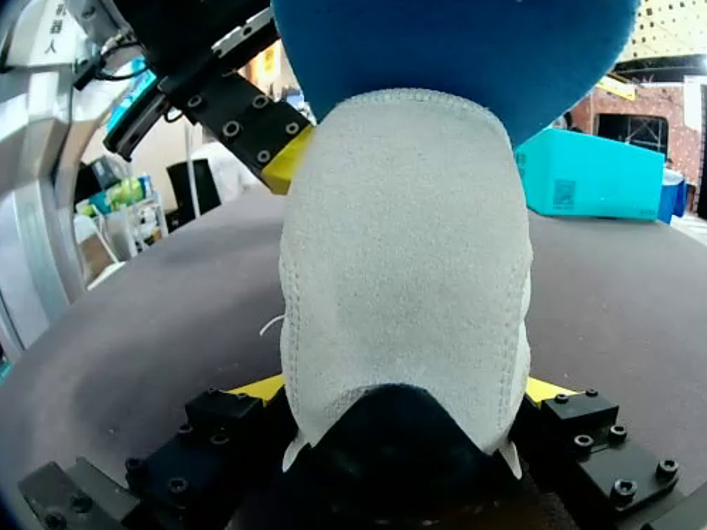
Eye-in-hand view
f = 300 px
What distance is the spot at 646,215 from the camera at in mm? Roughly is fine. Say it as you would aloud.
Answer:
Three hundred fifty-one millimetres.
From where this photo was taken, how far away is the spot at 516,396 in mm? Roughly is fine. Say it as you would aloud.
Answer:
Sixty-three millimetres.
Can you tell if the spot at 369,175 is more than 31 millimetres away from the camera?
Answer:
Yes.
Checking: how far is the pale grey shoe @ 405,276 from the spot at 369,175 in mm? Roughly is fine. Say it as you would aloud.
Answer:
Twenty-three millimetres.
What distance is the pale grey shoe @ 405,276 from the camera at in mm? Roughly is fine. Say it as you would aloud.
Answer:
Sixty millimetres.
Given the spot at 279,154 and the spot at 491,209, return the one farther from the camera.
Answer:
The spot at 279,154.
